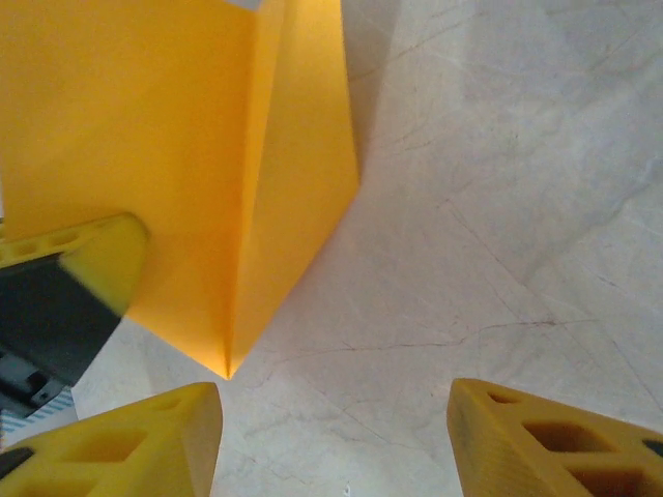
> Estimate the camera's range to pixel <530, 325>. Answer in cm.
14.9 cm from the camera.
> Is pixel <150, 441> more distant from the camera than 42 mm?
yep
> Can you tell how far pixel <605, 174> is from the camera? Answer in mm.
125 mm or so.
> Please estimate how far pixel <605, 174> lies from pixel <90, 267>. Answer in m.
Estimated: 0.177 m.
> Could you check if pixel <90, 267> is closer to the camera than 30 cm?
yep
